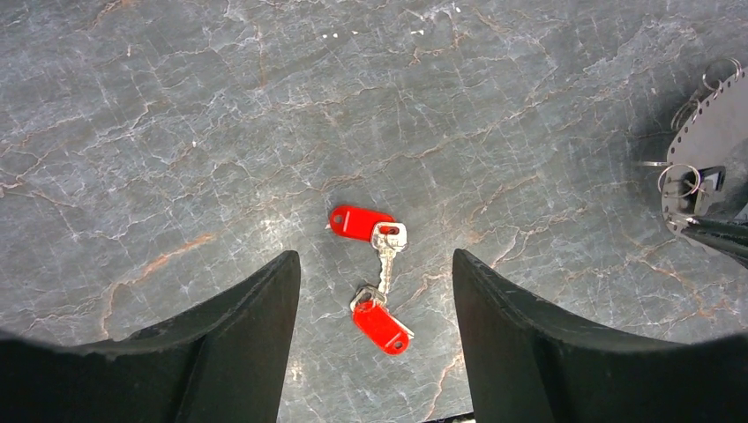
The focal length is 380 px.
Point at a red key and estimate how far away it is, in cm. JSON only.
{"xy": [354, 220], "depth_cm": 26.8}
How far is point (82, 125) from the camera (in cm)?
24.8
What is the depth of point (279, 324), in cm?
11.7
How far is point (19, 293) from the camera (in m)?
0.251
